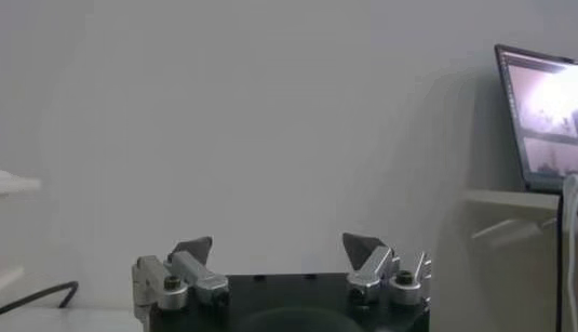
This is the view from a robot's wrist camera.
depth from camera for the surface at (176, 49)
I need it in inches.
Approximately 21.4 in.
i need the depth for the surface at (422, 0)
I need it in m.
Around 0.660 m.
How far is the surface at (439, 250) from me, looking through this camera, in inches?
26.2 in from the camera.
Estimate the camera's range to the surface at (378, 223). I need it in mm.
I'd estimate 634 mm.
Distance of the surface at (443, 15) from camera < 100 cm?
Yep
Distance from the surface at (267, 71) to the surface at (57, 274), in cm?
Best guess: 43.7 cm.
